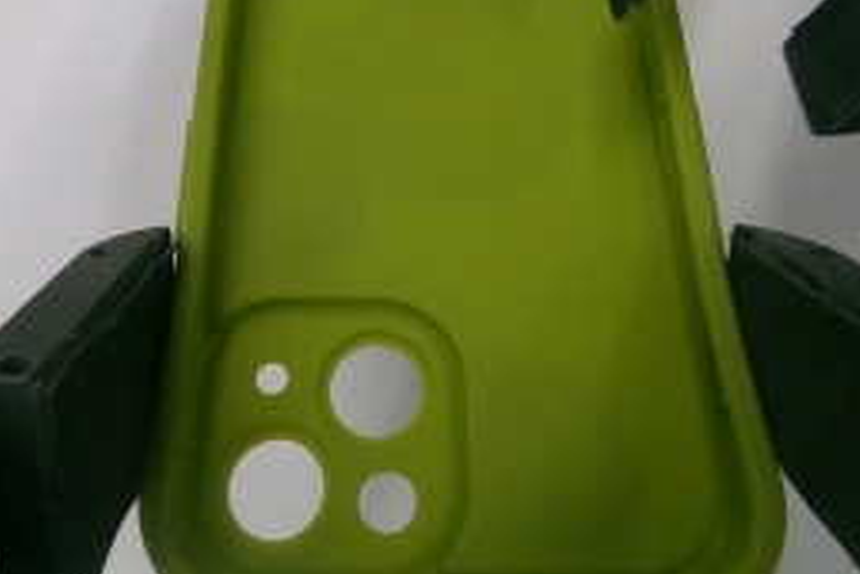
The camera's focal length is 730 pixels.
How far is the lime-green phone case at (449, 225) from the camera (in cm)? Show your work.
Real span ≈ 6.7 cm
Edge pixels: (181, 225), (715, 225)
Span in pixels = 715 − 181 = 534 px
Distance = focal length × real span ÷ span in pixels = 730 × 6.7 ÷ 534 = 9.2 cm
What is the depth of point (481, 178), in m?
0.099
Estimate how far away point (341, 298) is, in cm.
9.2
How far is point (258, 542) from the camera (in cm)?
8.1
